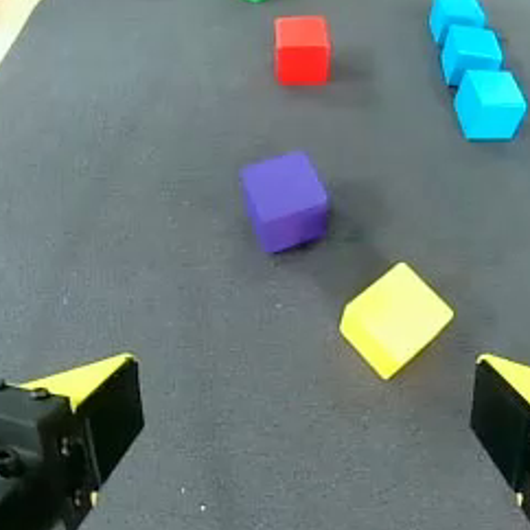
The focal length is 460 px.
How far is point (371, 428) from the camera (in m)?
0.17
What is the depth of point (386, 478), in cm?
15.7
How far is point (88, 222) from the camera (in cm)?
21.4
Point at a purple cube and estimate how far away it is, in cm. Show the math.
Position in the image: (283, 202)
Opposite edges: (272, 158), (301, 246)
Size in the image = sqrt((301 - 272)^2 + (246 - 158)^2) = 93 px
Real size ≈ 4.1 cm
Depth = focal length * real size / size in the image = 460 * 4.1 / 93 = 20.3 cm
